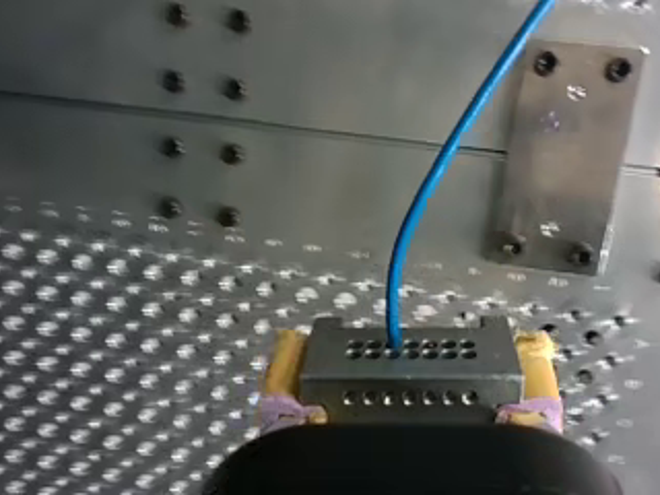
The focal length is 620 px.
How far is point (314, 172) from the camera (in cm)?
29.7
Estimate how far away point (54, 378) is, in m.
0.34
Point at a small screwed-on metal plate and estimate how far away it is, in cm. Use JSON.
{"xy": [574, 114], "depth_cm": 27.0}
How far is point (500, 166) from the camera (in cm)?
28.3
